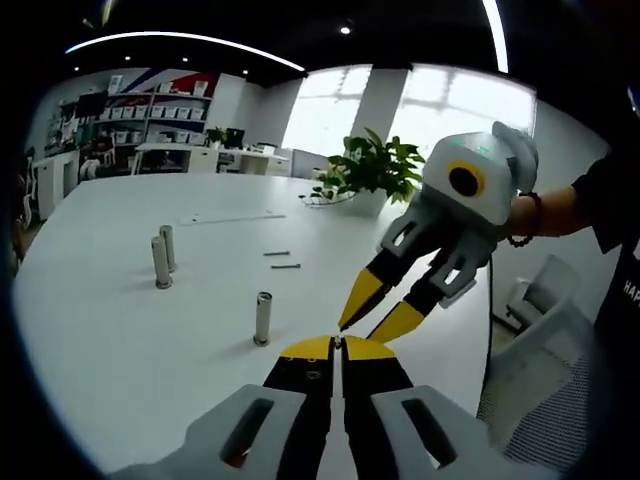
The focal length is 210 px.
Roughly how far is the spot at (211, 198) from the spot at (434, 264) in the actual scene in centimetres? Answer in a sentence.
Answer: The Euclidean distance from the spot at (211, 198) to the spot at (434, 264) measures 61.8cm.
closer to camera: the spot at (434, 264) or the spot at (403, 366)? Answer in a sentence.
Answer: Comparing the spot at (434, 264) and the spot at (403, 366), the smaller distance from the camera belongs to the spot at (434, 264).
In three-dimensional space, how far apart are the spot at (425, 321) and the spot at (353, 113) in centimetres? Answer in a sentence.
Answer: In the real scene, the spot at (425, 321) and the spot at (353, 113) are separated by 339.9cm, point to point.
Which is more close to camera, the spot at (261, 363) or the spot at (211, 198)? Answer in a sentence.
Answer: Looking at the spot at (261, 363) and the spot at (211, 198), what sits nearer the lens is the spot at (261, 363).
